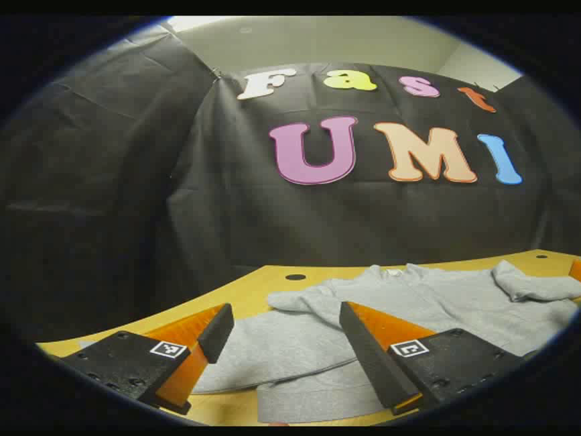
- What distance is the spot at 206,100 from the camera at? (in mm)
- 856 millimeters
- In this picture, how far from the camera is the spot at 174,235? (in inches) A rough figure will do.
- 29 inches
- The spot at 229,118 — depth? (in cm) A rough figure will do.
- 86 centimeters
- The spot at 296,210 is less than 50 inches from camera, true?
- yes
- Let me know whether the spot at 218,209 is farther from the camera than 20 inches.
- yes
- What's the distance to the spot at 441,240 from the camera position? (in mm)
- 643 millimeters
